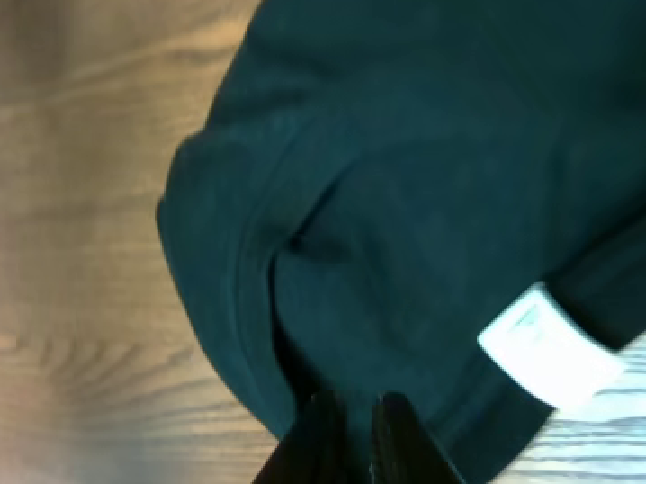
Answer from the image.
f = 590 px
- closest to lens, the surface at column 198, row 0 or the surface at column 357, row 45: surface at column 357, row 45
- closest to lens, the surface at column 67, row 15 or the surface at column 340, row 152: surface at column 340, row 152
- closest to lens, the surface at column 47, row 132 or the surface at column 466, row 427: surface at column 466, row 427
- the surface at column 285, row 263 range from camera (centimetres): 22.4
- d(the surface at column 466, row 427, the surface at column 285, row 263) (centimetres): 8.9
